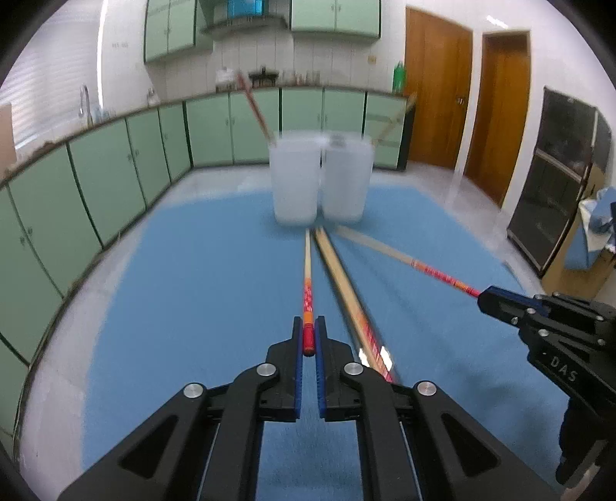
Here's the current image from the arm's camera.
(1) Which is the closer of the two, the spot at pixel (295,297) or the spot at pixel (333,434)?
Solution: The spot at pixel (333,434), I think.
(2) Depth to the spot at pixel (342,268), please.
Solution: 28.2 centimetres or so.
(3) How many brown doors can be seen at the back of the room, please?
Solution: There are two brown doors at the back of the room.
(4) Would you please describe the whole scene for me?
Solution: This is a kitchen with pale green cabinets along the walls and a large blue surface in the middle. Several chopsticks with red patterned ends lie on the blue surface, and white containers stand towards its far end with more sticks in them. Black robotic parts are visible in the foreground and on the right.
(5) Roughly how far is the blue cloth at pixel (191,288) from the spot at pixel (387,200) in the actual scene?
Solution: Around 37.4 centimetres, point to point.
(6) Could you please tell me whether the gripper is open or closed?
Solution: It looks nearly closed.
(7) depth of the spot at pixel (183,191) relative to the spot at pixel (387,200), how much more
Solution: I'd say 126.9 centimetres.
